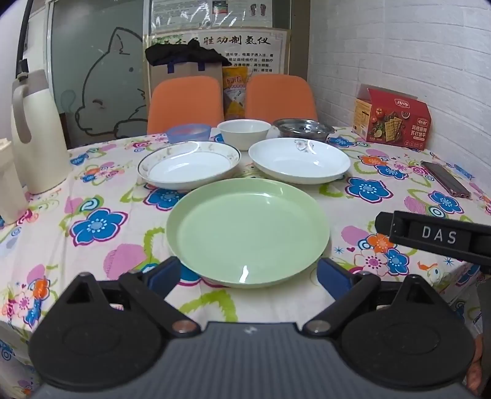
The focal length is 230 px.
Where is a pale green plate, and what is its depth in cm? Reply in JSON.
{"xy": [246, 233], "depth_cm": 25.8}
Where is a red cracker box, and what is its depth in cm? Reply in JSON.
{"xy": [387, 117], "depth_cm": 52.8}
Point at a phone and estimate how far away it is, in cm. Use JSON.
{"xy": [444, 178], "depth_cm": 38.9}
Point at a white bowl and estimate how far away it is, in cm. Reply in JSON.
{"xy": [300, 161], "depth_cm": 43.5}
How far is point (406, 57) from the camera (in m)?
0.553
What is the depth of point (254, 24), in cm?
113.7
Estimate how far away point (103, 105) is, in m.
1.270
